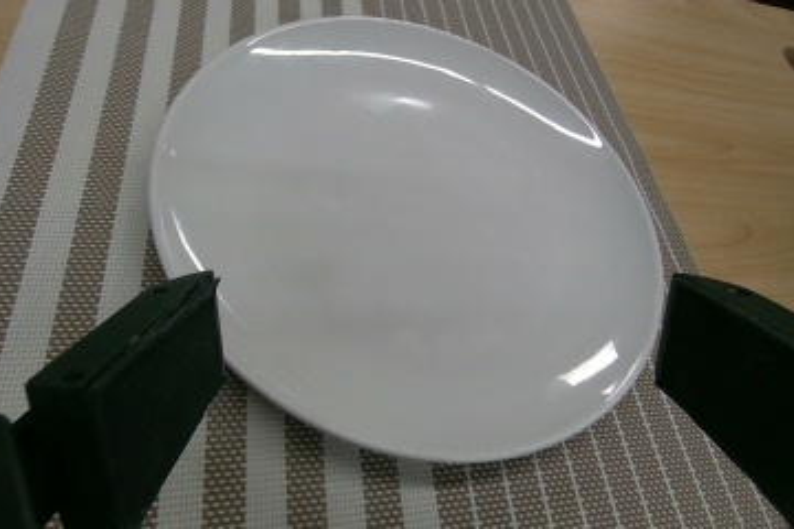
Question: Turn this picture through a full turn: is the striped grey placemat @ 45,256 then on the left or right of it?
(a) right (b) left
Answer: (b)

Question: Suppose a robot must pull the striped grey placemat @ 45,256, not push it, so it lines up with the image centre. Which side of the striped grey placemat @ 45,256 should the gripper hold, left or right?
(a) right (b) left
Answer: (a)

